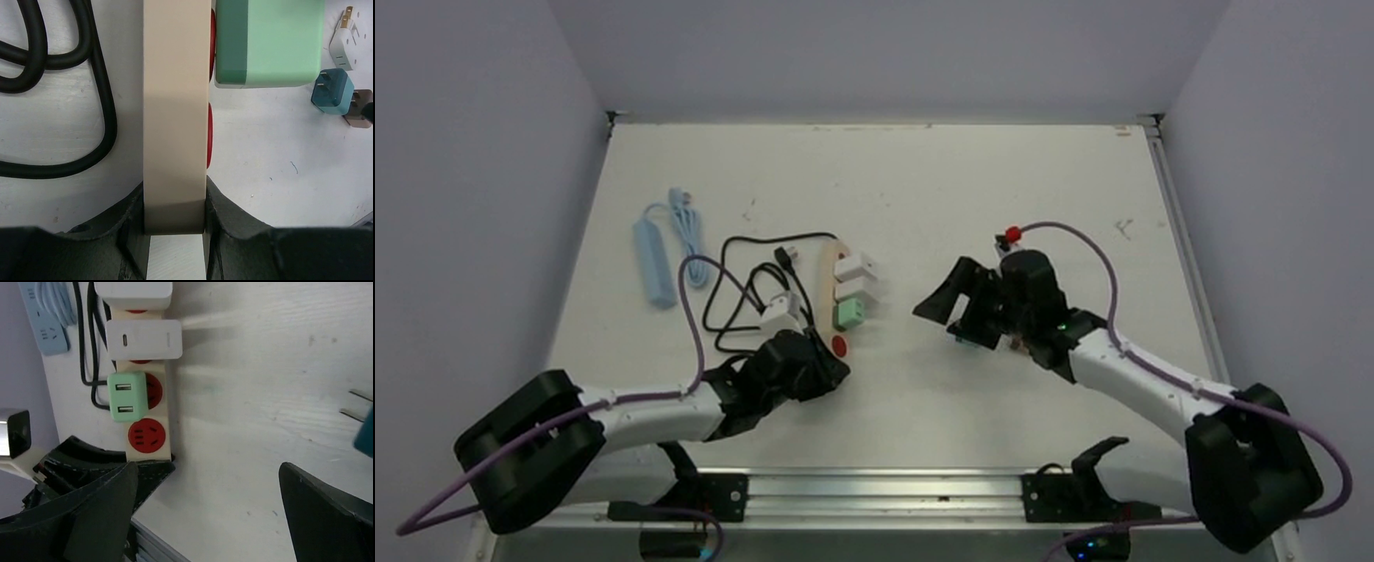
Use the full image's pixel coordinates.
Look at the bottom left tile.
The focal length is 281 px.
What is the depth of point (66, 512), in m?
0.082
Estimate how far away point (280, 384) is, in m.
0.207
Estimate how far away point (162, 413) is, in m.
0.272
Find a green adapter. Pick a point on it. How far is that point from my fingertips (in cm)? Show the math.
Where the fingertips would meet: at (208, 468), depth ≈ 14.9 cm
Green adapter: at (127, 395), depth ≈ 22.0 cm
Ahead = object depth − fingertip depth = 22.0 − 14.9 = 7.1 cm
Right of the fingertips ≈ -6.4 cm
Down from the fingertips ≈ -4.9 cm
Distance = √(ahead² + right² + down²) = √(7.1² + (-6.4)² + (-4.9)²) = 10.7 cm
